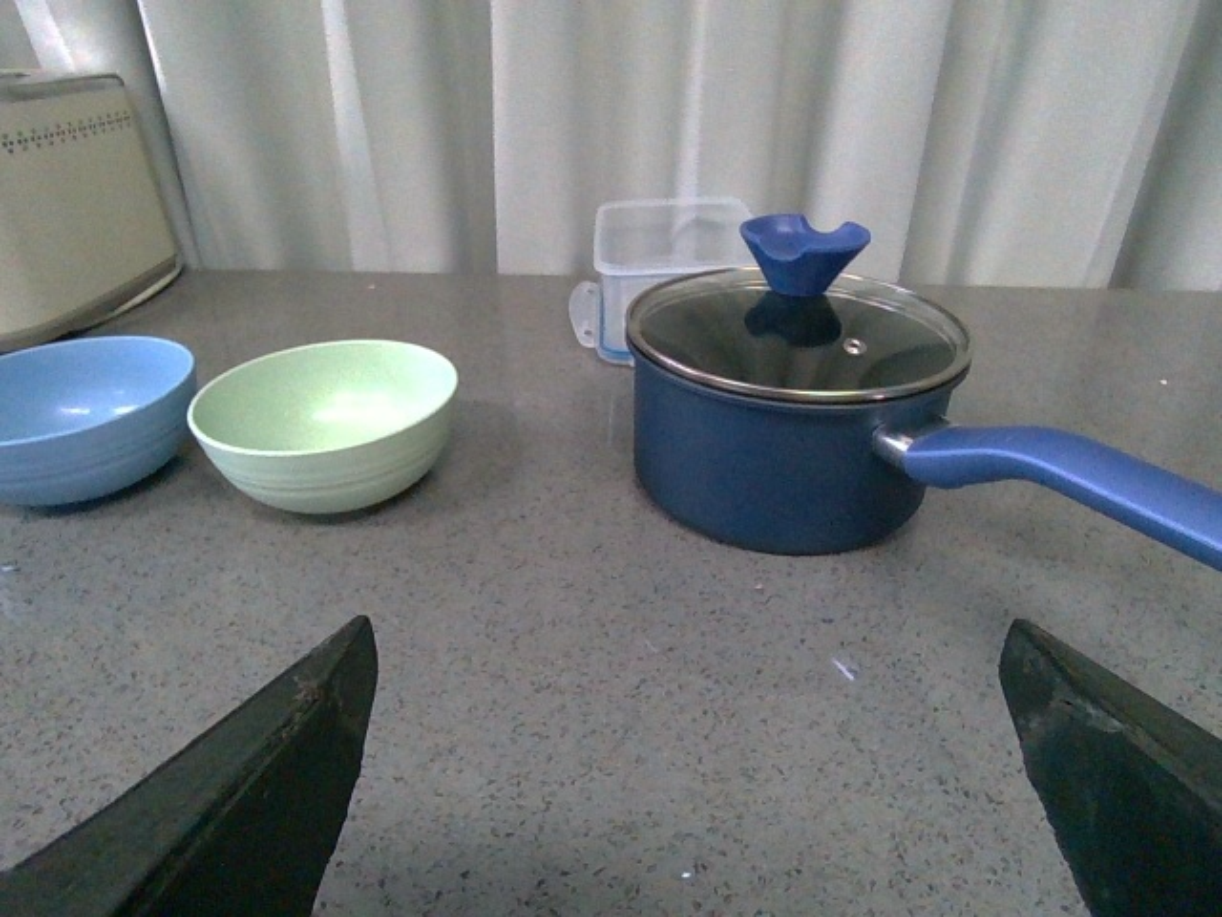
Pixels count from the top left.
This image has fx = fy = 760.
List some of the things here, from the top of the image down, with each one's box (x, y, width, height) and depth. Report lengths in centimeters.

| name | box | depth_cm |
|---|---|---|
| white curtain | [0, 0, 1222, 290] | 66.2 |
| beige toaster | [0, 73, 181, 279] | 60.6 |
| clear plastic container | [569, 197, 185, 168] | 70.8 |
| blue pot with lid | [626, 214, 596, 355] | 30.5 |
| blue bowl | [0, 336, 197, 170] | 46.0 |
| light green bowl | [187, 340, 271, 174] | 45.2 |

